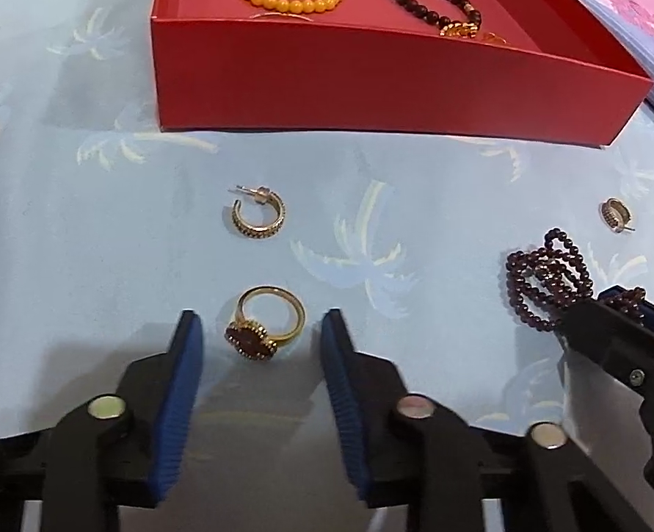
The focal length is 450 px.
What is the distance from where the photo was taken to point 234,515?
0.342 feet

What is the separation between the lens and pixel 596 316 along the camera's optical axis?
0.13 metres

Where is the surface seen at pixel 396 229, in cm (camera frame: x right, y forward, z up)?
(2.5, 15.9, 1.2)

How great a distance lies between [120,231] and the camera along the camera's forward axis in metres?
0.14

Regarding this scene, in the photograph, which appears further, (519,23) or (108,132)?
(519,23)

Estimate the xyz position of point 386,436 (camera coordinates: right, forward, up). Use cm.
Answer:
(1.2, 8.0, -3.2)

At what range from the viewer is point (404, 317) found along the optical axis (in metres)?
0.14

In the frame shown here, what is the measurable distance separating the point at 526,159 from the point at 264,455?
0.17 m

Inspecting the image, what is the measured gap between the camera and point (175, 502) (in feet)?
0.34

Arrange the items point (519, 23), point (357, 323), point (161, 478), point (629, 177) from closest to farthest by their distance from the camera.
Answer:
point (161, 478)
point (357, 323)
point (629, 177)
point (519, 23)

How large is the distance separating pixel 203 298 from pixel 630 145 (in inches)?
10.29

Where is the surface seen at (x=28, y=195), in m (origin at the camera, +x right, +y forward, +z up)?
(-0.105, 0.133, 0.023)

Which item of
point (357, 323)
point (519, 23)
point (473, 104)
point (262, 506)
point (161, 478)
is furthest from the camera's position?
point (519, 23)

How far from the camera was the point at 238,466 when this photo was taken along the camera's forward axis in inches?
4.37

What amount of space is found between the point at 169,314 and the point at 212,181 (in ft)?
0.17

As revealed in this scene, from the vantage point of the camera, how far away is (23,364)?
10.7cm

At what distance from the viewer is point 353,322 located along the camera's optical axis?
5.45 inches

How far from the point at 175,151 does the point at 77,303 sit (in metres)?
0.07

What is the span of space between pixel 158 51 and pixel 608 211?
0.688 ft

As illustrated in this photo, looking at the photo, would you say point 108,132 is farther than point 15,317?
Yes

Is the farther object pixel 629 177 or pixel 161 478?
pixel 629 177

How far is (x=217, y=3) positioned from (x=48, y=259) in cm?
16.7

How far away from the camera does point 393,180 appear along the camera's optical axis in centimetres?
17.0
